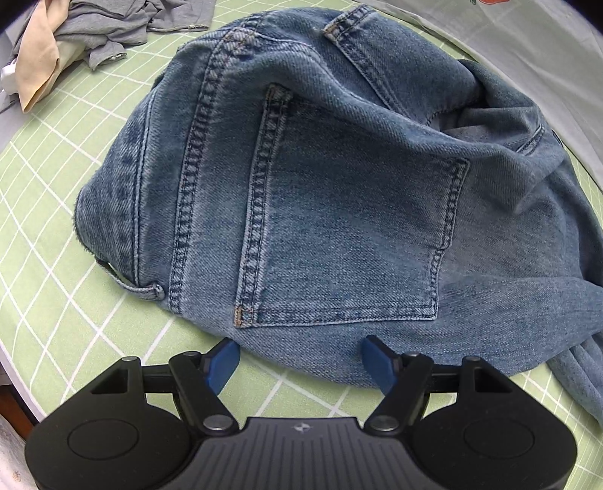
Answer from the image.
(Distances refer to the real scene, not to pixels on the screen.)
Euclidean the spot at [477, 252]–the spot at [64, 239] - 30.7 centimetres
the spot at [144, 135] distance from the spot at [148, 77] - 21.1 centimetres
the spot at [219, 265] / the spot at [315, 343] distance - 6.4 centimetres
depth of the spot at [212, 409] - 6.4 centimetres
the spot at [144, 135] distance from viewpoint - 9.8 centimetres
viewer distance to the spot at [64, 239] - 16.8 centimetres
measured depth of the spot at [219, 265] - 13.7 centimetres
